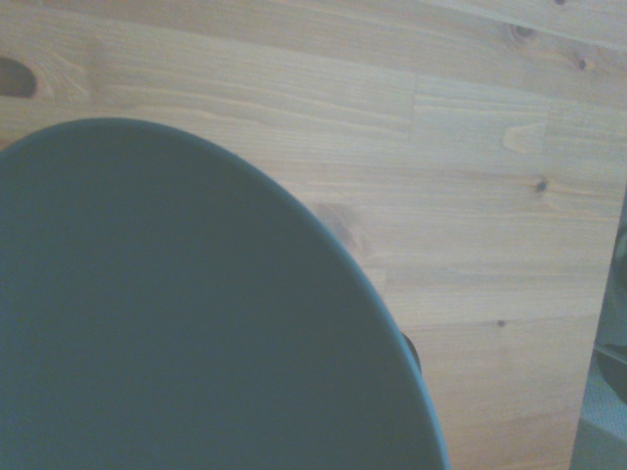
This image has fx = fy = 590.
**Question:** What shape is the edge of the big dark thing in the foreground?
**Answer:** Its edge is smoothly curved, like part of an oval.

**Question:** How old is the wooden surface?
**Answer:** I can't tell its age from the photo.

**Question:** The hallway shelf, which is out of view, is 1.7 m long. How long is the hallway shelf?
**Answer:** 1.7 m

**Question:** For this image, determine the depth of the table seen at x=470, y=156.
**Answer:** 45.1 centimeters

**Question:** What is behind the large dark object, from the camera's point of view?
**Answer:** A light wooden surface with knots is behind the dark object.

